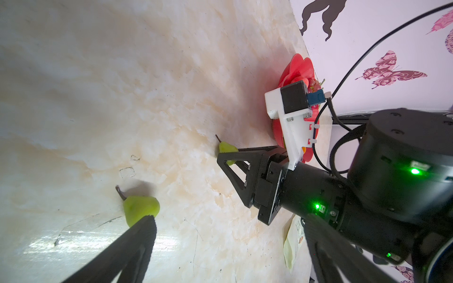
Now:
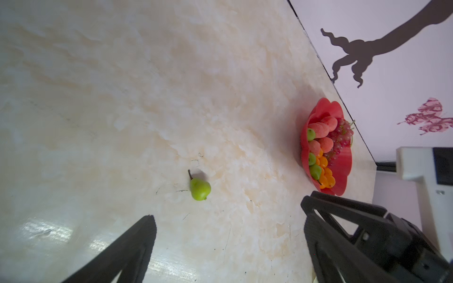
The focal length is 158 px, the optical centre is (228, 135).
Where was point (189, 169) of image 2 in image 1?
[117, 185]
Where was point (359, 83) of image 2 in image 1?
[327, 35]
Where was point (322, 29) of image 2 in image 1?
out of view
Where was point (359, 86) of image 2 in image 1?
[327, 39]
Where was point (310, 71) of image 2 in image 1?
[280, 17]
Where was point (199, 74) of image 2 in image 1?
[105, 13]
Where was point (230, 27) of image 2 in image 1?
out of view
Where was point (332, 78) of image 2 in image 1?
[301, 29]
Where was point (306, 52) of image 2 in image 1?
out of view
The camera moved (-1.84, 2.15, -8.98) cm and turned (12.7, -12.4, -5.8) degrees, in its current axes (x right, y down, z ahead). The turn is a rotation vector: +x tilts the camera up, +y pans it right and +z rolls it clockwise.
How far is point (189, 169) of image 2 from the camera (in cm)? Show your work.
In image 1: (117, 185)
Lens distortion: small
With the camera's turn undone = (117, 185) rotated by (-12.7, 12.4, 5.8) degrees = (149, 208)
Disparity in x = 149 - 189 = -40 px
Pixels from centre = 149 - 228 = -79 px
Depth = (focal length * move right - pixels from centre * move ahead) / disparity = (158 * (-1.84) - (-79) * (-8.98)) / (-40) = (-290.72 - 709.42) / (-40) = -1000.14 / (-40) = 25.0 cm
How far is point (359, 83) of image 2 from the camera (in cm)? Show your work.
In image 1: (327, 35)
Lens distortion: small, but non-square pixels can throw off triangulation
Depth ~ 56.5 cm
